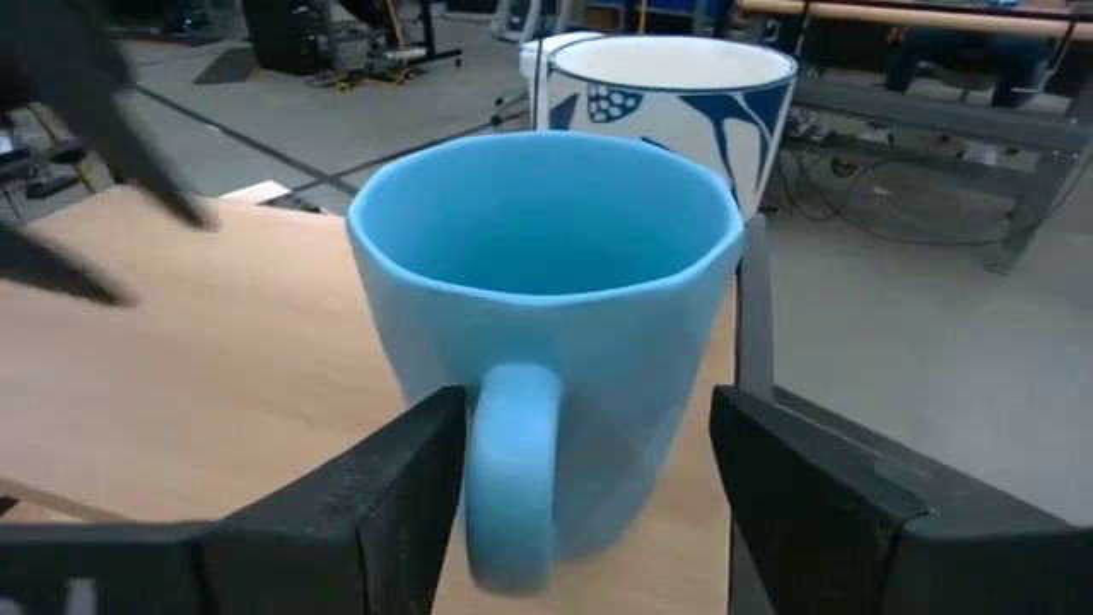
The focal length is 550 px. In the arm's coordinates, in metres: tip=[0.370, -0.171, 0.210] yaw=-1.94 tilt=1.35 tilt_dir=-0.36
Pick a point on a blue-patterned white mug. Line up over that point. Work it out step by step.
Blue-patterned white mug: pixel (685, 93)
Spot straight below the gripper: (593, 443)
Gap right in the picture ≈ 0.032 m
Gap up in the picture ≈ 0.089 m
Picture right, in the arm's axes = (cos(yaw), sin(yaw)) = (cos(-1.94), sin(-1.94)) = (-0.361, -0.933)
Picture up, in the arm's axes = (-sin(yaw), cos(yaw)) = (0.933, -0.361)
Move = gap right * picture right + gap up * picture up = 0.032 * (-0.361, -0.933) + 0.089 * (0.933, -0.361) = (0.071, -0.062) m
Target = tip + move = (0.370, -0.171) + (0.071, -0.062) = (0.441, -0.233) m
Length of the move = sqrt(0.071^2 + (-0.062)^2) = 0.094 m
Lined up before moving (within 0.02 m)? 0.094 >= 0.02, so no
